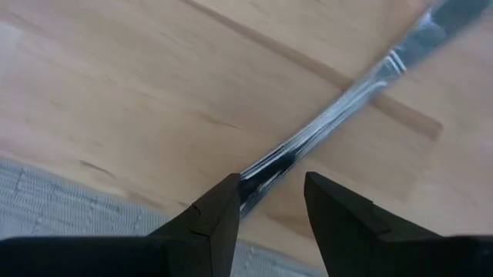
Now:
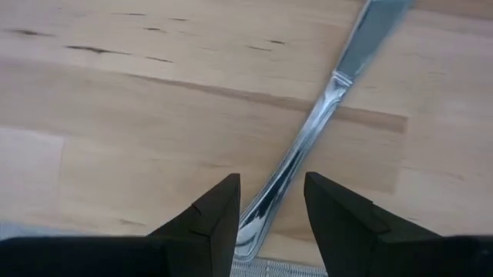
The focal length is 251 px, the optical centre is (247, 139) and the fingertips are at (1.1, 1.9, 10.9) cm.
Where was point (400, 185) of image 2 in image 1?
[414, 195]
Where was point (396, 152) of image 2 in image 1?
[420, 159]
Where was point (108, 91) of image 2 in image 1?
out of view
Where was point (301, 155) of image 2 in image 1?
[321, 135]
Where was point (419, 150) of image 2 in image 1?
[443, 163]
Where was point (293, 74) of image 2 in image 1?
[341, 40]
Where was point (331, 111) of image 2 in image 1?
[369, 96]
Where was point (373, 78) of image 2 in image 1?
[425, 73]
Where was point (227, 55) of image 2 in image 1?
out of view
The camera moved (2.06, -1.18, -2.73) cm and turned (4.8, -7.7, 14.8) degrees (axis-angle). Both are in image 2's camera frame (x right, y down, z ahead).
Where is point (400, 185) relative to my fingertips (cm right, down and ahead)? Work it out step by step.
Same point in image 1: (414, 195)
Lens distortion: small
Corrected for the turn = (414, 195) rotated by (-4.8, 7.7, -14.8) degrees = (484, 169)
Shift in x = 484 - 400 = 84 px
Pixels from centre = 484 - 247 = 237 px
Depth = (focal length × move right - pixels from centre × move ahead) / shift = (251 × 2.06 - 237 × (-2.73)) / 84 = (517.06 - (-647.01)) / 84 = 1164.07 / 84 = 13.9 cm
Right of the camera = (x - centre x) × depth / focal length = (400 - 247) × 13.9 / 251 = 8.5 cm
Down from the camera = (y - centre y) × depth / focal length = (185 - 139) × 13.9 / 251 = 2.5 cm
Offset = (right, down, depth) - fingertips = (8.5, 2.5, 13.9) - (1.1, 1.9, 10.9) = (7.4, 0.6, 3.0) cm
Would closing now pinch that exact spot? no
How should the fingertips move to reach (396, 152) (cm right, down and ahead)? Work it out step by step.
Same point in image 1: (420, 159)
Lens distortion: small
Corrected for the turn = (420, 159) rotated by (-4.8, 7.7, -14.8) degrees = (478, 129)
Shift in x = 478 - 396 = 82 px
Pixels from centre = 478 - 247 = 231 px
Depth = (focal length × move right - pixels from centre × move ahead) / shift = (251 × 2.06 - 231 × (-2.73)) / 82 = (517.06 - (-630.63)) / 82 = 1147.69 / 82 = 14.0 cm
Right of the camera = (x - centre x) × depth / focal length = (396 - 247) × 14.0 / 251 = 8.3 cm
Down from the camera = (y - centre y) × depth / focal length = (152 - 139) × 14.0 / 251 = 0.7 cm
Offset = (right, down, depth) - fingertips = (8.3, 0.7, 14.0) - (1.1, 1.9, 10.9) = (7.2, -1.2, 3.1) cm
Would closing now pinch that exact spot? no
